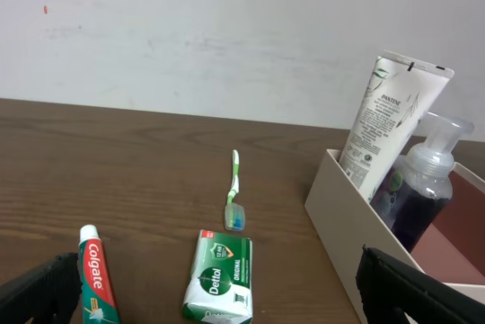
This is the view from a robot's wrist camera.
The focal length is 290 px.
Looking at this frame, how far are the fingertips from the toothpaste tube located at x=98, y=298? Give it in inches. 7.3
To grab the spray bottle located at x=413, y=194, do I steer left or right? right
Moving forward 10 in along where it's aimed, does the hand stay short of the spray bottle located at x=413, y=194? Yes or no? No.
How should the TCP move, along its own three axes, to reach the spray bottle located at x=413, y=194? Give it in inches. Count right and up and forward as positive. [8.1, -3.5, 7.2]
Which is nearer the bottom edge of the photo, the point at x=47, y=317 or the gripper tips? The point at x=47, y=317.
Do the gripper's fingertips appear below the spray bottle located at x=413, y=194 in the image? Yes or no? Yes.
